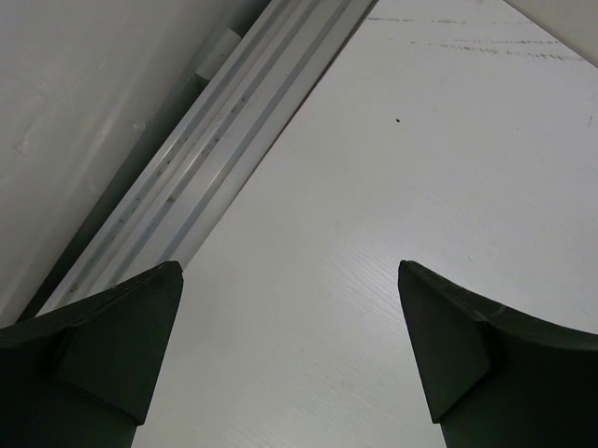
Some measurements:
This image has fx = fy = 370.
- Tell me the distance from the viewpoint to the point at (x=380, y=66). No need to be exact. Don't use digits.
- forty-two centimetres
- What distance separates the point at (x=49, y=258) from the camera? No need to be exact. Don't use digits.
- thirty-eight centimetres
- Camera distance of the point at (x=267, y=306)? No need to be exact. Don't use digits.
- thirty-seven centimetres
